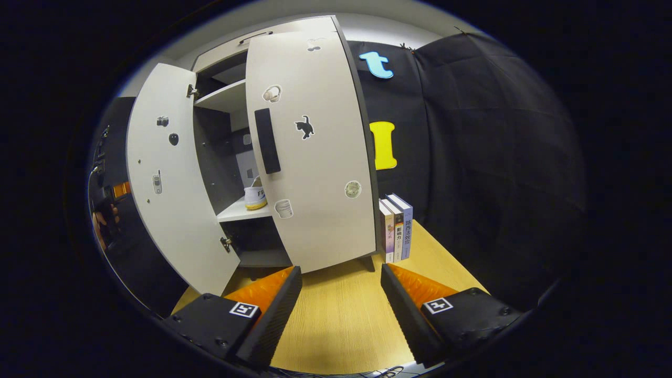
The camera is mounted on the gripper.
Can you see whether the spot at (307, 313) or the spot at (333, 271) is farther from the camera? spot at (333, 271)
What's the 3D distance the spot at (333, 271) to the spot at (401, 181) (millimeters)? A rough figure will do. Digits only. 690
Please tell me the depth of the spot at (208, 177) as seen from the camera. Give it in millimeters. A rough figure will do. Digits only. 436
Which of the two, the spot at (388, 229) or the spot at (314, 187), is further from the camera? spot at (388, 229)
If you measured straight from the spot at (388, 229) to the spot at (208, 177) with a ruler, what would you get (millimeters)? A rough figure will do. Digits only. 639
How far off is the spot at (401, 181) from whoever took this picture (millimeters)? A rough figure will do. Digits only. 950
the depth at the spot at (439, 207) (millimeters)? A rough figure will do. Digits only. 971
